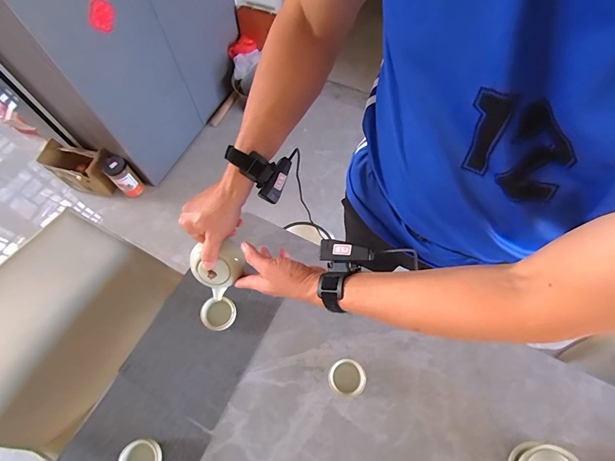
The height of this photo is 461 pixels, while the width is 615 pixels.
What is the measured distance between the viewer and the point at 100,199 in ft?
4.957

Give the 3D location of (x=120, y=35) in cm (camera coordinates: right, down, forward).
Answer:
(-75.5, -78.6, 132.6)

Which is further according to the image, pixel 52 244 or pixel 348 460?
pixel 52 244

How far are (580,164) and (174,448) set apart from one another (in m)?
0.636

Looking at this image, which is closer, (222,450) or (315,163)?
(222,450)

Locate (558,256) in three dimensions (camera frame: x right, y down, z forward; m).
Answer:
(0.192, 0.020, 0.252)

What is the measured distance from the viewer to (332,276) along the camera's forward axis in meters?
0.421

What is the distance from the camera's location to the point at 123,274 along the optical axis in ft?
2.370

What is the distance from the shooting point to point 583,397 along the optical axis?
544mm

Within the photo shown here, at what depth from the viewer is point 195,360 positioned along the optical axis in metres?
0.576

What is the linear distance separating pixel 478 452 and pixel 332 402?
236 millimetres

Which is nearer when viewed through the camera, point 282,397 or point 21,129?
point 282,397

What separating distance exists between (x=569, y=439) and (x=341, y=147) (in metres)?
1.462

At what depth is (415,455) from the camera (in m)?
0.518

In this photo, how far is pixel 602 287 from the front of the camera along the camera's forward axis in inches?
8.86

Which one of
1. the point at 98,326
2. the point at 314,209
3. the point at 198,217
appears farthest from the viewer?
the point at 314,209

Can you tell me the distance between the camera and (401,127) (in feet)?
1.130

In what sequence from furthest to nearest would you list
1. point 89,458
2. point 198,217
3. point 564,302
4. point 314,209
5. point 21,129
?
point 21,129 → point 314,209 → point 89,458 → point 198,217 → point 564,302

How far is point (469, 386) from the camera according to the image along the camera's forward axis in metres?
0.554

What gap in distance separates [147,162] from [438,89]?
6.207 ft

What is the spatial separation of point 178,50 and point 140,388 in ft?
5.264

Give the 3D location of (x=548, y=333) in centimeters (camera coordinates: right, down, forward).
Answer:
(19.3, 8.3, 26.4)

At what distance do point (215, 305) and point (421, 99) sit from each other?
478 millimetres
